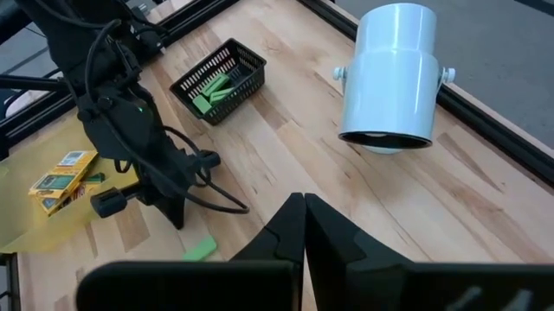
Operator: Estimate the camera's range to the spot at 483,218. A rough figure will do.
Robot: 35 centimeters
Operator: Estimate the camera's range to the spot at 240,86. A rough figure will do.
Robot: 48 centimeters
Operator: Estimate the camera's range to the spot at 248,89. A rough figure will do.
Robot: 50 centimeters
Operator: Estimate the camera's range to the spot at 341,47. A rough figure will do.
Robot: 54 centimeters
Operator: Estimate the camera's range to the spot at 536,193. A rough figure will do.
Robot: 35 centimeters
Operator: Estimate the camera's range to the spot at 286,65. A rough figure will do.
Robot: 55 centimeters
